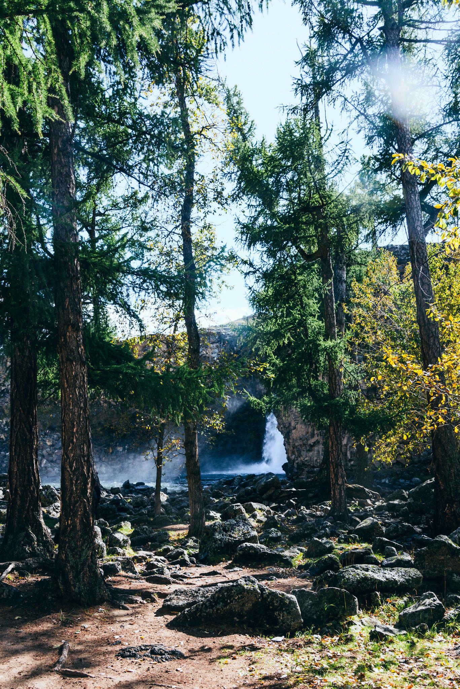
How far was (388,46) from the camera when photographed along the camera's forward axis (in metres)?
11.5

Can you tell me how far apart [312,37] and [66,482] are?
40.0ft

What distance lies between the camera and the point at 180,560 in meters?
10.3

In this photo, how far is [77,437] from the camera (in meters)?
7.04

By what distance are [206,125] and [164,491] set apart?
64.2ft

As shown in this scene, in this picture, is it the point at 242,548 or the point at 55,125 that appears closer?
the point at 55,125

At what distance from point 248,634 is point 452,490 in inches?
247

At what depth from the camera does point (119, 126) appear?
31.9 feet

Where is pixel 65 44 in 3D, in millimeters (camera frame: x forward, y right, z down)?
(7703, -2623, -4796)

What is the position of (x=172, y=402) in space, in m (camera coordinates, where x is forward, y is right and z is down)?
(8.30, -0.99, 0.99)

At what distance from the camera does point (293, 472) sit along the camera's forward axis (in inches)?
1143

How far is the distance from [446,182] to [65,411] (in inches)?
224

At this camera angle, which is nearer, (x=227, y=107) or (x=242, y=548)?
(x=242, y=548)

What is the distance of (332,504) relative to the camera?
1422 centimetres

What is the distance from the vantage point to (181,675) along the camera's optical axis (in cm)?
508

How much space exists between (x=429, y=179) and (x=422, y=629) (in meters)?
10.5

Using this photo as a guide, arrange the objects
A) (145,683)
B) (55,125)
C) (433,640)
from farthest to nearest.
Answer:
(55,125)
(433,640)
(145,683)

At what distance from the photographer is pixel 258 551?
10328mm

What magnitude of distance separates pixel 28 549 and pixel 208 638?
3.69 meters

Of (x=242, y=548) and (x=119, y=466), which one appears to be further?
(x=119, y=466)

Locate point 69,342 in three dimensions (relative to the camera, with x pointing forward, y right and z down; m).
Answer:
(7.25, -2.41, -0.02)

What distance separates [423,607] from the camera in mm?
6246

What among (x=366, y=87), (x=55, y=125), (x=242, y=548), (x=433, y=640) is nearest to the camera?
(x=433, y=640)
